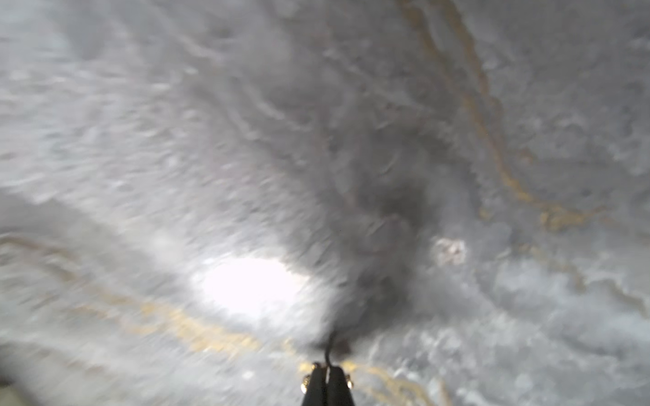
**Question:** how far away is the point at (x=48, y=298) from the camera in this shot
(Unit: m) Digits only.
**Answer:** 0.109

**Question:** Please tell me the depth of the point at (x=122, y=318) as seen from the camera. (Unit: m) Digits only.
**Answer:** 0.110

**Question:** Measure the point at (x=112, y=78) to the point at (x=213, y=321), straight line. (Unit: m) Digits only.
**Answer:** 0.074

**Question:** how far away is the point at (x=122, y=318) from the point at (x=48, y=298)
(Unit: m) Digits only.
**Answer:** 0.027

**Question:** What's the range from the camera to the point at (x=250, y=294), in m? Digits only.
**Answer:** 0.100

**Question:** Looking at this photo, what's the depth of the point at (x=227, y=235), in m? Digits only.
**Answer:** 0.092

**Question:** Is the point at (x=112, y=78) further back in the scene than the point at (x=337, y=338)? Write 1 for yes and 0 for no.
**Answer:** 0

